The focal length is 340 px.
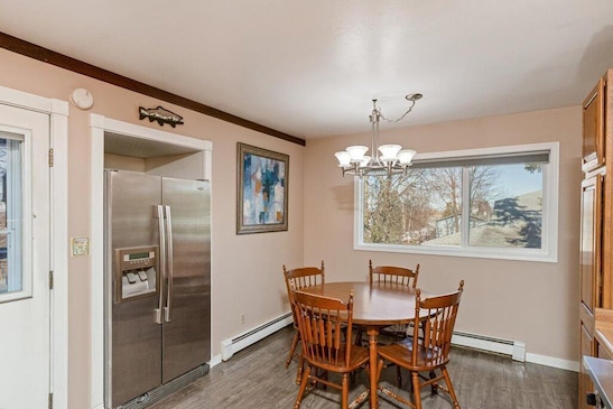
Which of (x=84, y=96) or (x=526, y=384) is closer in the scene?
(x=84, y=96)

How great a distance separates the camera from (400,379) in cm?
292

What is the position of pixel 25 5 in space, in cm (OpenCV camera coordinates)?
(-134, -95, 157)

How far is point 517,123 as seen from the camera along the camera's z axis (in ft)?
11.5

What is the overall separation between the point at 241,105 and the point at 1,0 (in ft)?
6.02

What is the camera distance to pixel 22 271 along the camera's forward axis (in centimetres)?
194

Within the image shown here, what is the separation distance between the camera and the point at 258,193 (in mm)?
3869

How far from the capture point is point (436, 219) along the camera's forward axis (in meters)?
4.00

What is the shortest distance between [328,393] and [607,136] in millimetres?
2494

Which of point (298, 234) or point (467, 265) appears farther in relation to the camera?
point (298, 234)

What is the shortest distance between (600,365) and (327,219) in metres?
3.29

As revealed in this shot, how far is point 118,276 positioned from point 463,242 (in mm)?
3369

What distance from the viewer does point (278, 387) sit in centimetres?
288

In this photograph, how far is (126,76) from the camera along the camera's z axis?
2.46m

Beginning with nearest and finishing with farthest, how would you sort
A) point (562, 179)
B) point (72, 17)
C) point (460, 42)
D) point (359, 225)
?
point (72, 17) < point (460, 42) < point (562, 179) < point (359, 225)

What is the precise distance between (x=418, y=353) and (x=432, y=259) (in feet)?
5.28

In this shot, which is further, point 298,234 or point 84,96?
point 298,234

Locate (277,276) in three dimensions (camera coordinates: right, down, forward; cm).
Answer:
(-36, 88, 420)

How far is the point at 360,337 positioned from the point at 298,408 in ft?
3.11

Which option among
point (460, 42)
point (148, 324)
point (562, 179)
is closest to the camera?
point (460, 42)

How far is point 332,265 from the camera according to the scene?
178 inches

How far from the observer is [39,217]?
1.99m

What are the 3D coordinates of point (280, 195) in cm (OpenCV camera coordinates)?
(-33, -11, 424)
